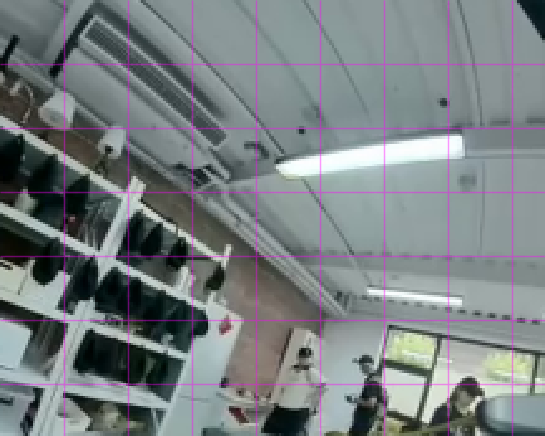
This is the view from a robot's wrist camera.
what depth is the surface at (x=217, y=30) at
2.00 m.
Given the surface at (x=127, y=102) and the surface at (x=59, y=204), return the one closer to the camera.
The surface at (x=59, y=204).
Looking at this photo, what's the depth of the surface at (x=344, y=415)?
5.23 m.
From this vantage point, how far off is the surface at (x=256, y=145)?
2.37 m.
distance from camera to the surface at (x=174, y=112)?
2.31 m.
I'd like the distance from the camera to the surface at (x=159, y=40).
2.10 m.
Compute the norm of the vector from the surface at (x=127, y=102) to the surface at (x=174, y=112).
0.41 m.
